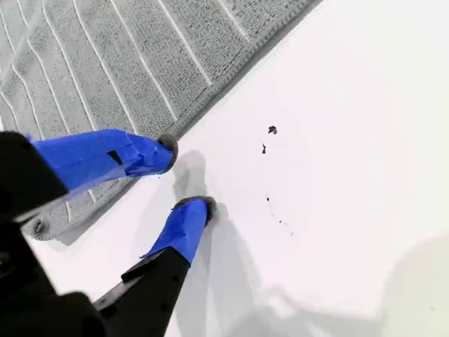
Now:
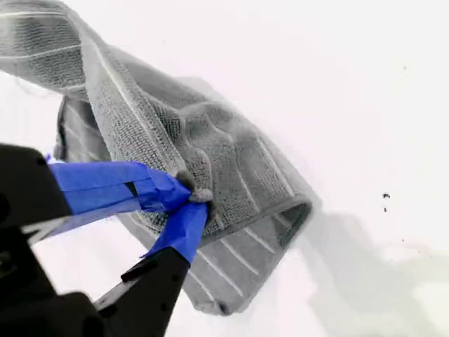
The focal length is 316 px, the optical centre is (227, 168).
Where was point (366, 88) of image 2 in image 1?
out of view
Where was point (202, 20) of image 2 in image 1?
out of view
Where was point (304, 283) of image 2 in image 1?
[154, 214]
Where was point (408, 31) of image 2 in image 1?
out of view
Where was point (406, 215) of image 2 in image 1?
[293, 155]
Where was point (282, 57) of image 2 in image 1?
out of view
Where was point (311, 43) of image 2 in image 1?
out of view
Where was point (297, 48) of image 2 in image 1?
out of view
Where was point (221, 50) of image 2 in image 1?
out of view
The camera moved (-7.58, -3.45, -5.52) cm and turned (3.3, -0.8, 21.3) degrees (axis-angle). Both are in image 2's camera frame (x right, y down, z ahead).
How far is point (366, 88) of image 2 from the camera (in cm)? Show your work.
In image 1: out of view, so can't triangulate
Depth ≈ 18.4 cm
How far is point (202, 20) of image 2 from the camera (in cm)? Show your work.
In image 1: out of view, so can't triangulate
Depth ≈ 23.8 cm
